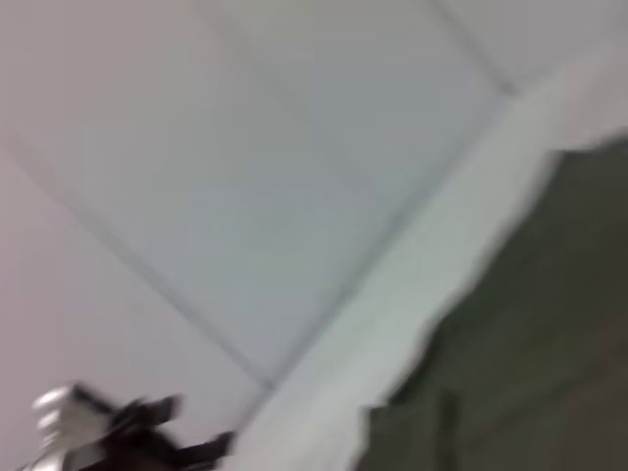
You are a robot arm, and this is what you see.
Prompt: Distance of the point at (x=66, y=58) relative to the point at (x=497, y=97) in metres? Digits only.
Response: 0.834

Prompt: The point at (x=497, y=97) or the point at (x=43, y=241), which one's closer?
Response: point at (x=43, y=241)

Prompt: please estimate depth for the point at (x=402, y=74)
Measure in metres. Digits only.
Response: 1.174

Prompt: What's the distance to the point at (x=164, y=278) from the camera position in metres? Digits only.
Response: 0.922

Prompt: From where this photo was taken, how far away is the point at (x=66, y=58) in metres? Digits only.
Response: 0.915

Prompt: Determine the distance from the point at (x=402, y=74) to the point at (x=496, y=456). Measure in metres. Digits only.
Response: 0.901

Prompt: How much distance separates the camera from the point at (x=496, y=456) in metres? Digits only.
Response: 0.407

